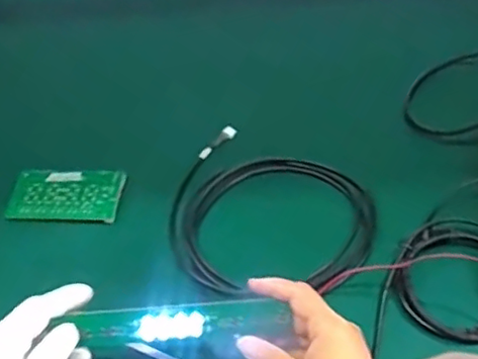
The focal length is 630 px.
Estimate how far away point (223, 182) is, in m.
0.603
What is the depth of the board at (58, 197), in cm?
62.8
